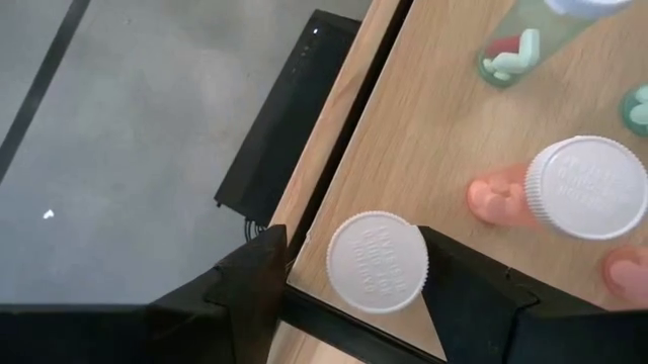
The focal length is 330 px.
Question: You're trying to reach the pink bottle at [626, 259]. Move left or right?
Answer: right

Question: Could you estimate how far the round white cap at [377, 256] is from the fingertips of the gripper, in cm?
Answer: about 3.4 centimetres

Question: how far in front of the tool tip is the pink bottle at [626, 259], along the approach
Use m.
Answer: about 0.012 metres

